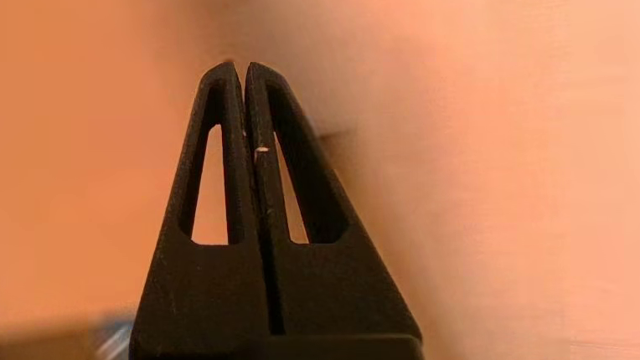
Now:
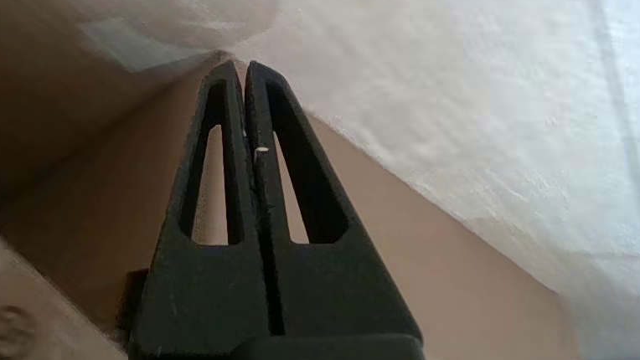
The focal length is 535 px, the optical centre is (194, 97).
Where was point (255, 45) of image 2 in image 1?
hidden
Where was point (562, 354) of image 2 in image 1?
out of view
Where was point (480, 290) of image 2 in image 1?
out of view
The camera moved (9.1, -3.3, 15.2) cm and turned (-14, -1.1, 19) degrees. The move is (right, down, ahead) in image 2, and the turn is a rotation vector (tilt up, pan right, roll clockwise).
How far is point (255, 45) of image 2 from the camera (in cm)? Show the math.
In image 1: hidden, so can't triangulate
Estimated depth ≈ 21.3 cm
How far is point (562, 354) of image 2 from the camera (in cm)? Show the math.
In image 1: out of view, so can't triangulate
Estimated depth ≈ 29.1 cm
